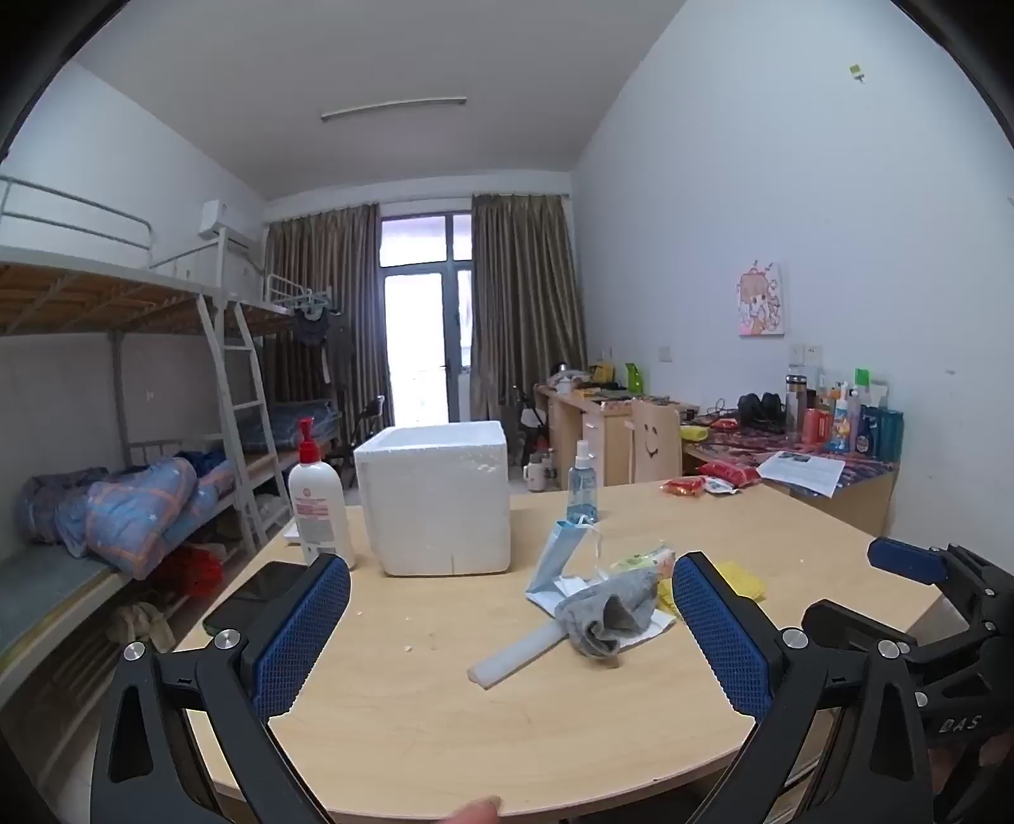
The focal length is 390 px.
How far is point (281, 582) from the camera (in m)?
0.387
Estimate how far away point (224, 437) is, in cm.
152.7
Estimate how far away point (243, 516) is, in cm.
165.1
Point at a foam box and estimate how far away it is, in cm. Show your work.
Location: (435, 493)
Edge pixels: (363, 504), (509, 495)
Span in pixels = sqrt((509 - 363)^2 + (504 - 495)^2) = 146 px
True span: about 16.4 cm
Distance from the camera = focal length * true span / span in pixels = 390 * 16.4 / 146 = 43.8 cm
